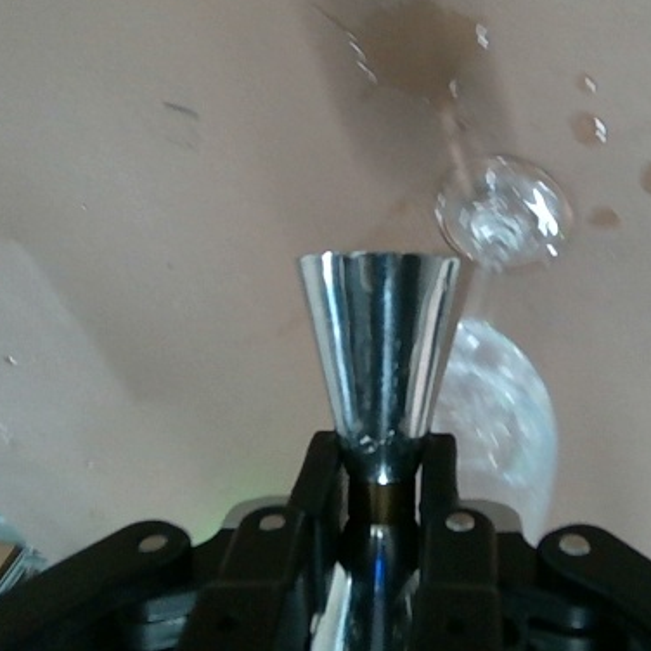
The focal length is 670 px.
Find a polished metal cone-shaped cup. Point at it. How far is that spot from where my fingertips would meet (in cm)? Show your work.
Where the fingertips would meet: pixel (382, 498), depth ≈ 16.4 cm
Polished metal cone-shaped cup: pixel (386, 310), depth ≈ 13.6 cm
Forward = object depth - fingertip depth = 13.6 - 16.4 = -2.8 cm
Right of the fingertips ≈ 0.3 cm
Down from the fingertips ≈ -4.9 cm
Straight-line distance = sqrt(forward^2 + right^2 + down^2) = sqrt((-2.8)^2 + 0.3^2 + (-4.9)^2) = 5.7 cm
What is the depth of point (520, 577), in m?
0.110
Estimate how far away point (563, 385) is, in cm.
41.0
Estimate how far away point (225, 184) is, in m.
0.376
